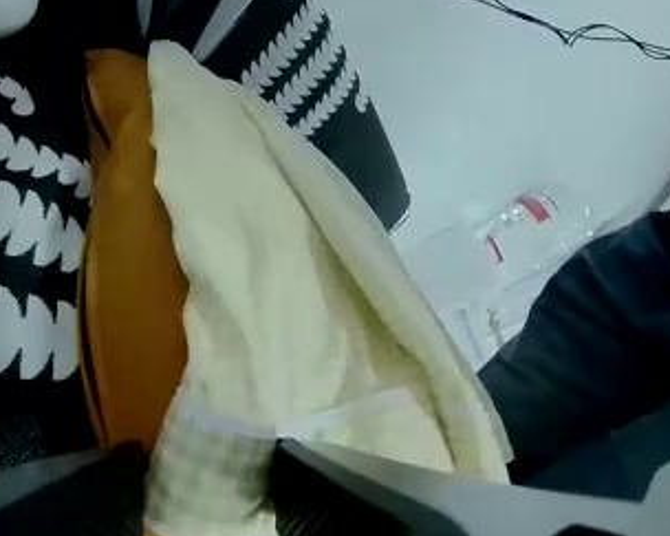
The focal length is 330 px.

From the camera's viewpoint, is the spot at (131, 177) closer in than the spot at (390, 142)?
yep
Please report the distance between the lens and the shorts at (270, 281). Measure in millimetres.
128 millimeters
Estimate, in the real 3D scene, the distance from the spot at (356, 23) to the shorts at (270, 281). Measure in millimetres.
597 millimeters
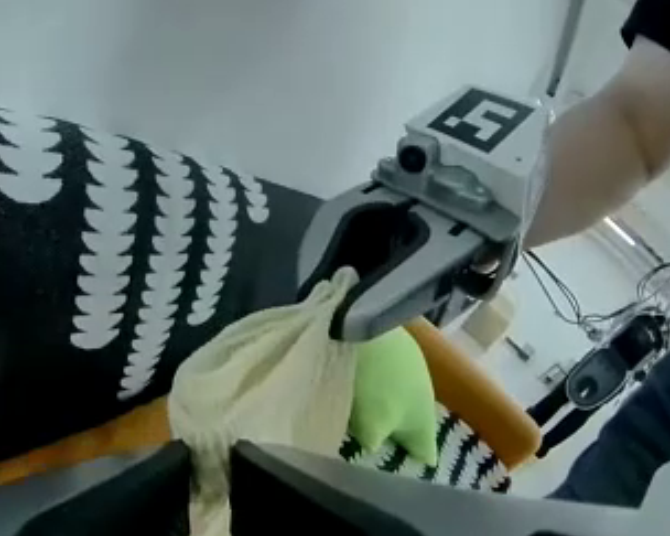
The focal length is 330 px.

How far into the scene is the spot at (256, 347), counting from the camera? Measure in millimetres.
126 millimeters
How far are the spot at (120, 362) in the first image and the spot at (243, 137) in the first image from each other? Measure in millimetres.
131 millimeters
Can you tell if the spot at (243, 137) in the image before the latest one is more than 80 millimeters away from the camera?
yep
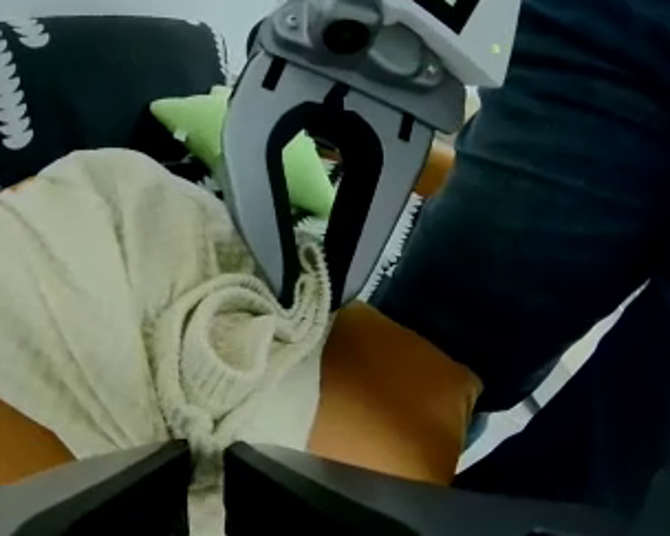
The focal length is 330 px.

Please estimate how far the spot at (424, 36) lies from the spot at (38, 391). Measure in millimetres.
224 millimeters
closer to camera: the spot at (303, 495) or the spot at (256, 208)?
the spot at (303, 495)
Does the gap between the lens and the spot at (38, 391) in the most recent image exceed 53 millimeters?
yep
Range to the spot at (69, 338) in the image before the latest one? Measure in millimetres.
203 millimeters
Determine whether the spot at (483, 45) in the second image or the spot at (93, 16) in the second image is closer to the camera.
the spot at (93, 16) in the second image
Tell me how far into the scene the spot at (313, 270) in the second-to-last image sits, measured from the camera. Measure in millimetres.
184 millimeters
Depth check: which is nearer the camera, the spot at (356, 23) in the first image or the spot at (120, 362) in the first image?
the spot at (120, 362) in the first image
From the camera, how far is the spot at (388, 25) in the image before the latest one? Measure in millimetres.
485 millimeters
